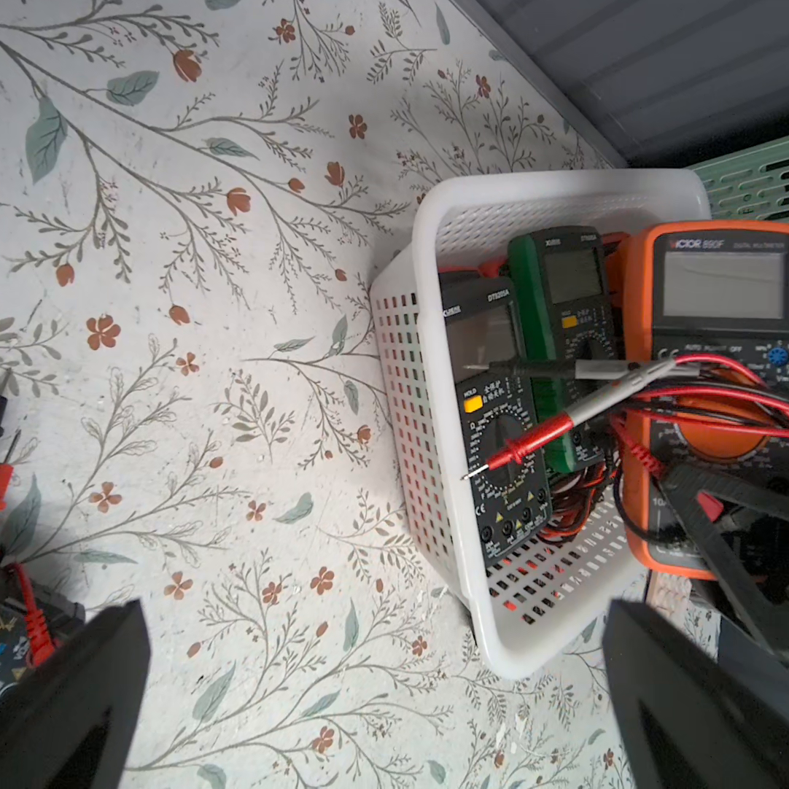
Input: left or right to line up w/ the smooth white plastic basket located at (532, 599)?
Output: Right.
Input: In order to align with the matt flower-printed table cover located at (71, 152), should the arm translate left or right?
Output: Left.
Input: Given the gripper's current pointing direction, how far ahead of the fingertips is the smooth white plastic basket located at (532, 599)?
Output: 14.3 cm.
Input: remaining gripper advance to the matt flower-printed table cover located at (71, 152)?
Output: 20.0 cm.
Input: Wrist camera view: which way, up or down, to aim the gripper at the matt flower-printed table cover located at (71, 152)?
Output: Up.
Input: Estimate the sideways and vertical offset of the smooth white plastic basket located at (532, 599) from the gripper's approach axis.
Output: 10.1 cm right; 17.6 cm down.
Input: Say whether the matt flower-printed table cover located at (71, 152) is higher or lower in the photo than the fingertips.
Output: Higher.
